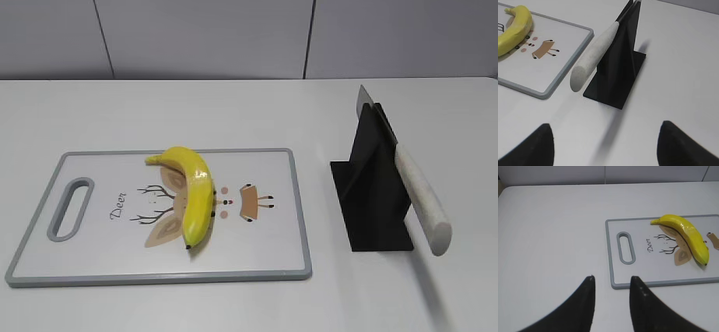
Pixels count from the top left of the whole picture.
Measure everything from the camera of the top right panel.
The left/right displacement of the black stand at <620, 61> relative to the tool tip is 27 mm right.
